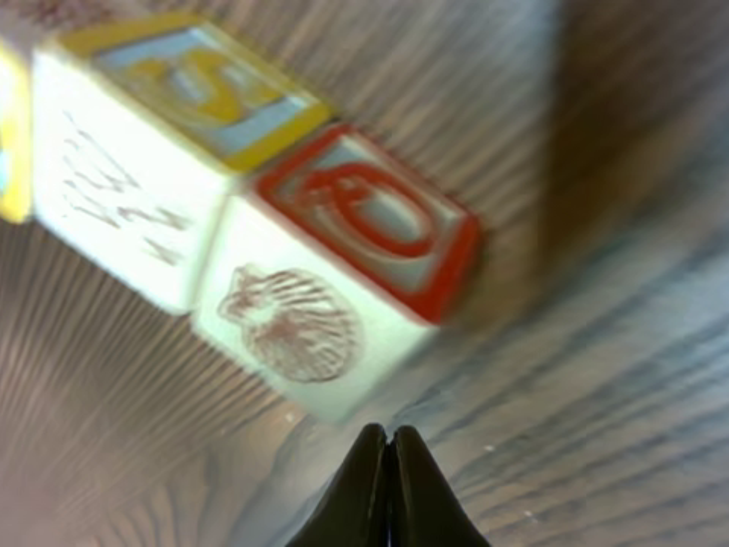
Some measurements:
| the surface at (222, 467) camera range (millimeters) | 171 |
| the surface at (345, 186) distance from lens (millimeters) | 76 |
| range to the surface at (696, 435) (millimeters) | 89 |
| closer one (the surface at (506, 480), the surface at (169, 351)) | surface at (506, 480) |
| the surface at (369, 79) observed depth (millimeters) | 78 |
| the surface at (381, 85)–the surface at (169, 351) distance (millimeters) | 104 |
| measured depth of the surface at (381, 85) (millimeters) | 78 |
